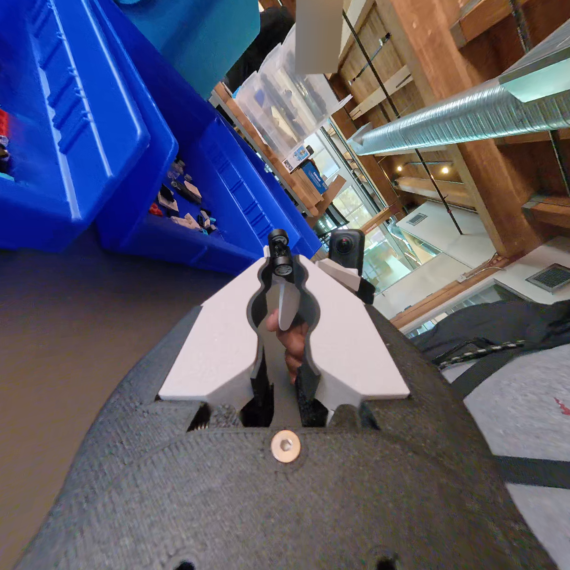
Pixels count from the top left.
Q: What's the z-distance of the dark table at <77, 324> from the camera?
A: 14 centimeters
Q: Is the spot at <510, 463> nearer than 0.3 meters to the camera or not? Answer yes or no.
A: yes
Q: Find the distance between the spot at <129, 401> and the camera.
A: 6 centimeters
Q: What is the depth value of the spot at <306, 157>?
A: 138 centimeters
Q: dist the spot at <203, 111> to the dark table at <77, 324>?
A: 39 centimeters
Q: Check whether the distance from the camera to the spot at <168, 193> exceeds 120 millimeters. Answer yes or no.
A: yes
